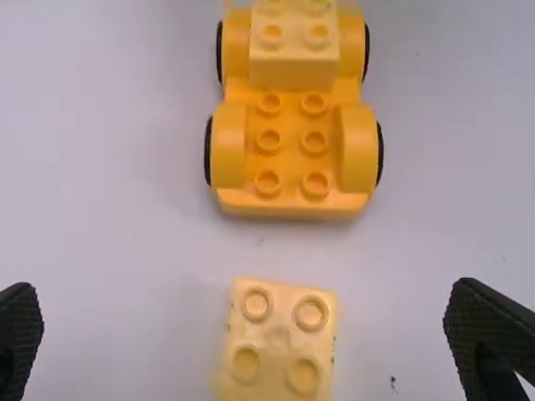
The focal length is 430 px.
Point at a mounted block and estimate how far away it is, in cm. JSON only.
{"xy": [293, 53], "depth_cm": 14.8}
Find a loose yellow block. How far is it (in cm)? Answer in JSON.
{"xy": [277, 344], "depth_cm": 12.0}
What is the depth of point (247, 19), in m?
0.166
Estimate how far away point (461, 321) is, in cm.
8.9
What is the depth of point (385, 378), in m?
0.132
